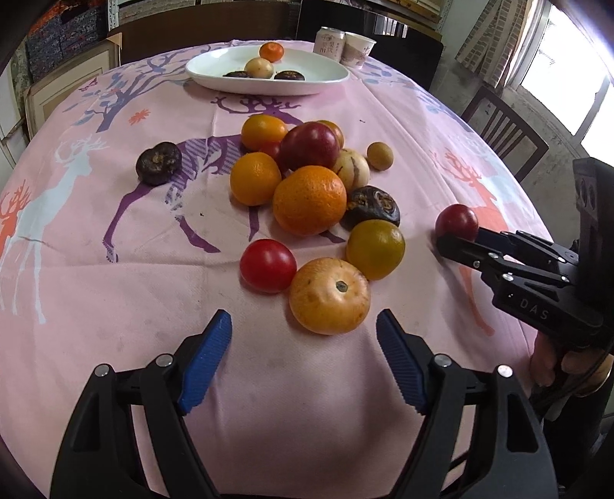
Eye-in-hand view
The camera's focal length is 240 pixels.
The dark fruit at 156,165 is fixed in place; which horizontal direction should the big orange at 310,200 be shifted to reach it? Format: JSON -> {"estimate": "left"}
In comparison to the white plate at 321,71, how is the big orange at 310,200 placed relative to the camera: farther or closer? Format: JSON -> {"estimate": "closer"}
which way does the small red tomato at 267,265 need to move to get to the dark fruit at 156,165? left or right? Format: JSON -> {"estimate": "left"}
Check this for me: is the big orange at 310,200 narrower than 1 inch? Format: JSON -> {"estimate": false}
